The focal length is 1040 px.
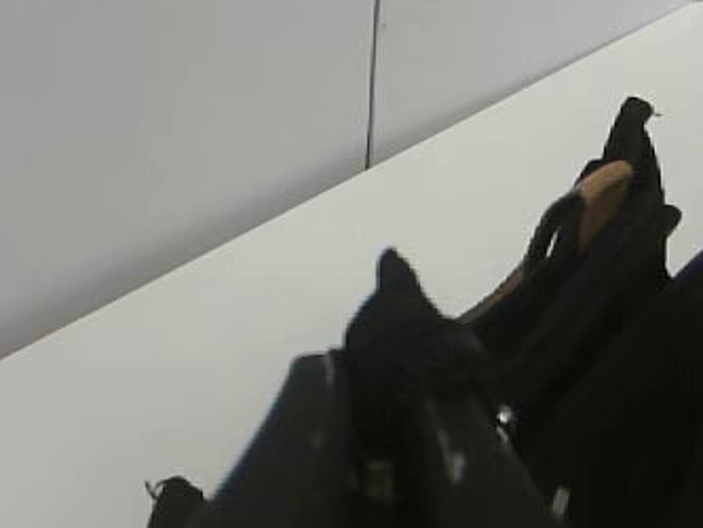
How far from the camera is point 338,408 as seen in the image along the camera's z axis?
0.10 meters

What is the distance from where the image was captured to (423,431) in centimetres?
10.0

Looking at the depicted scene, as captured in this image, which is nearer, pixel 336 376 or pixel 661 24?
pixel 336 376

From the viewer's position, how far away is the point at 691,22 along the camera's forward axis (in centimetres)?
84.0

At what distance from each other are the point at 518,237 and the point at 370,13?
0.16m

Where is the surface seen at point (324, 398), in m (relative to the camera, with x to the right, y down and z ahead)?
(-0.003, 0.013, 0.106)

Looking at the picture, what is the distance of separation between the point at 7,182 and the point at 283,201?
19.1cm

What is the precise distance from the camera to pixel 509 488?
0.296 ft

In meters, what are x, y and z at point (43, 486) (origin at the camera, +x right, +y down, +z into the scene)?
(-0.129, 0.092, 0.450)

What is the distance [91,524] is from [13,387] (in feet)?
0.29

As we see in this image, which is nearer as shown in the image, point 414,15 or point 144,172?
point 144,172

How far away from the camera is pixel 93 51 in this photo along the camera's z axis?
48.0 centimetres

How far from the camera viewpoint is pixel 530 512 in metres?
0.09

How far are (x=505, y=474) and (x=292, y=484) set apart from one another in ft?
0.06

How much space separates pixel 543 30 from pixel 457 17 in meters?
0.11

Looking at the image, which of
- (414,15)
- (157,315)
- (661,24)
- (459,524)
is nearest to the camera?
(459,524)

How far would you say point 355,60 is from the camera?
0.62 metres

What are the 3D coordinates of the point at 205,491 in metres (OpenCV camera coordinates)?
(-0.061, 0.095, 0.452)

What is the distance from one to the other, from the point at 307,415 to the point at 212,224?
0.50 meters

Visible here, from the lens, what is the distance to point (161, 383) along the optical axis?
1.637ft

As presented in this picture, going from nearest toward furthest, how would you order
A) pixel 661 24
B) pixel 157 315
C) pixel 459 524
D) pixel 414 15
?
1. pixel 459 524
2. pixel 157 315
3. pixel 414 15
4. pixel 661 24

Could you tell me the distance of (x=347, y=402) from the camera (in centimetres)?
10.6
